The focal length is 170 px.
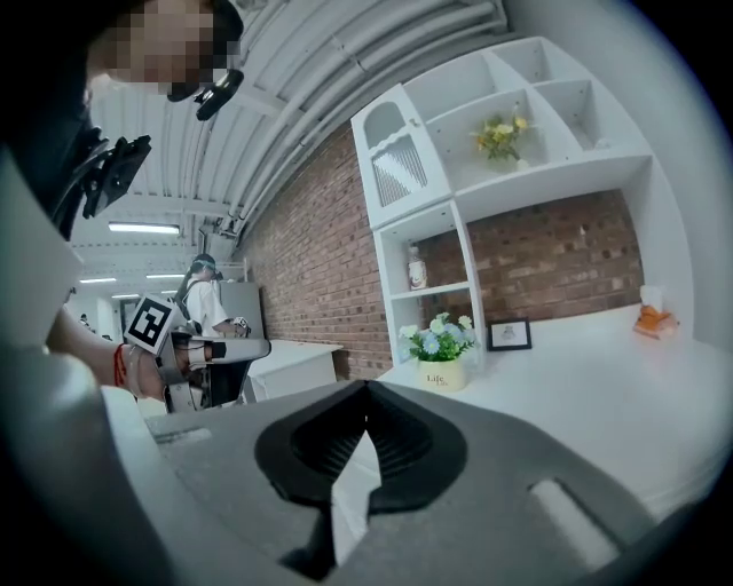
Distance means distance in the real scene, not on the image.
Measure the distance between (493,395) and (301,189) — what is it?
1.949 m

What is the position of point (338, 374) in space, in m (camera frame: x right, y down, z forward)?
(-0.229, 0.618, 1.259)

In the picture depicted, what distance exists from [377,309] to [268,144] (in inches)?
66.95

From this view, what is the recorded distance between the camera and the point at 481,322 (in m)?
0.465

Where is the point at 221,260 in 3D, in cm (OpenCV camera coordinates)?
(-349.8, -82.5, 338.8)

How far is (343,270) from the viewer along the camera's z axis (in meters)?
1.168

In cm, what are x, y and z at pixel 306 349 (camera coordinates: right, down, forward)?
(-45.0, 40.0, 119.5)

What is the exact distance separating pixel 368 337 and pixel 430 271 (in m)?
0.545

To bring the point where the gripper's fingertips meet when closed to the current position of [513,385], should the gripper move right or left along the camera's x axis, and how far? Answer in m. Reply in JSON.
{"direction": "right", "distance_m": 0.349}

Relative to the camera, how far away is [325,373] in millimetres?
1039

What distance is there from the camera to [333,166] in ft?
3.924

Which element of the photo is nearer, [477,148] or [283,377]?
[477,148]

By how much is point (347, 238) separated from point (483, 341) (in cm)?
97.5

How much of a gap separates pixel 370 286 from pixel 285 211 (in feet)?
4.635

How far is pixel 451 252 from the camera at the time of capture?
0.729 m

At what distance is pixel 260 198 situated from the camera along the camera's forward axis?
1.798m

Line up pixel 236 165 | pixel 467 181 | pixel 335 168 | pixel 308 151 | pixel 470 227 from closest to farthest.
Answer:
pixel 467 181 < pixel 470 227 < pixel 335 168 < pixel 308 151 < pixel 236 165

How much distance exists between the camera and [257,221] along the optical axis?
7.598 feet

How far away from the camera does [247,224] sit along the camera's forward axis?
2.486 m

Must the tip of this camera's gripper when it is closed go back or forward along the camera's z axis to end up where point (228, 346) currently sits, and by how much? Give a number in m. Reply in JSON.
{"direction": "forward", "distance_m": 0.077}

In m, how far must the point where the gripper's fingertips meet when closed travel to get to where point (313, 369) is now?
1.008

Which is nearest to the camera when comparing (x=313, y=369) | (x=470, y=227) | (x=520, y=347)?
(x=520, y=347)

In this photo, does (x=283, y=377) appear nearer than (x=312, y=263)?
Yes

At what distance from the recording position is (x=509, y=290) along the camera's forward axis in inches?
23.50

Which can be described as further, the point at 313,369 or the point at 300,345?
the point at 300,345

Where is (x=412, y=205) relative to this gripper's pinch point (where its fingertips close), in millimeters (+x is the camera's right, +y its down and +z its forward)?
(147, -334, 395)

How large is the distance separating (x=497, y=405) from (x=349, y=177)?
1394 mm
